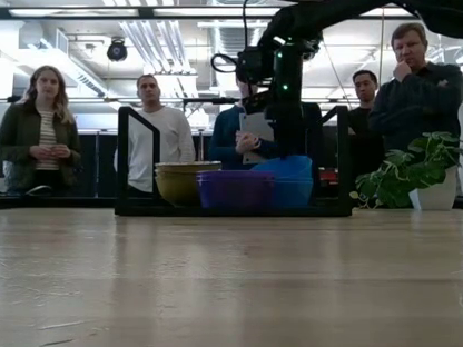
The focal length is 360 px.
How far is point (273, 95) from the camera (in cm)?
68.5
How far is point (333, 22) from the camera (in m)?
0.645
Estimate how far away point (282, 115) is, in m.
0.611
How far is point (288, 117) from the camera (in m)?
0.609
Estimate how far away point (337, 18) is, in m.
0.630
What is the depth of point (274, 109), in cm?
61.3
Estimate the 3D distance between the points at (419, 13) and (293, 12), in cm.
21.7
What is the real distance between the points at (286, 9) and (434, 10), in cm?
25.3
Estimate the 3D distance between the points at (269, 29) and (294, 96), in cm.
13.2
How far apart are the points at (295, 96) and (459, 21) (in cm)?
27.3
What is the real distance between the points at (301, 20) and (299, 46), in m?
0.044
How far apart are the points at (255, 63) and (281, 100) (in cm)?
9.5
